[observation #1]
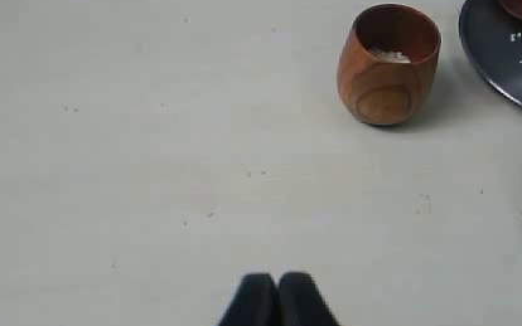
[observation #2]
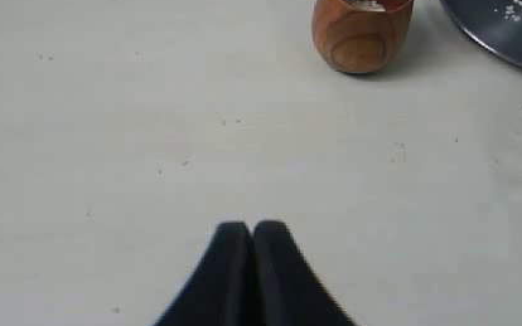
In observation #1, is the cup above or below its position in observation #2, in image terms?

Below.

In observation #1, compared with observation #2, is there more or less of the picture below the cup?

Less.

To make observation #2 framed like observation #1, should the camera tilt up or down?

Up.

